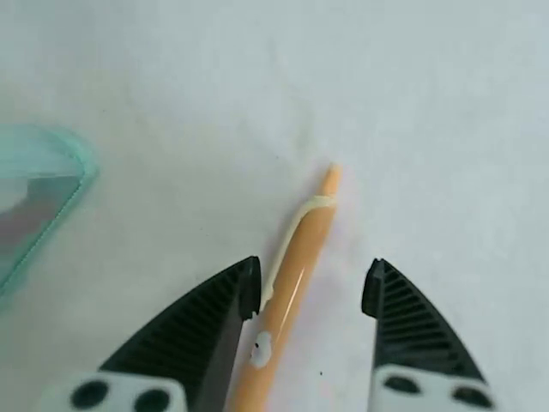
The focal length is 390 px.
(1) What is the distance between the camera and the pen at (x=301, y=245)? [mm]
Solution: 171 mm
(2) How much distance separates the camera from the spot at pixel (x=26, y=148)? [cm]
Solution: 17.6 cm
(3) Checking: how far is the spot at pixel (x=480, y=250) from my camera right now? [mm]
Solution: 188 mm
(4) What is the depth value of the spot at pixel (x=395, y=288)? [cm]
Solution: 11.4 cm
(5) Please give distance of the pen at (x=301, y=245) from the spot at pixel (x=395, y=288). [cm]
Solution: 6.3 cm
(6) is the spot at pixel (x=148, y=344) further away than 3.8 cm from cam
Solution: Yep
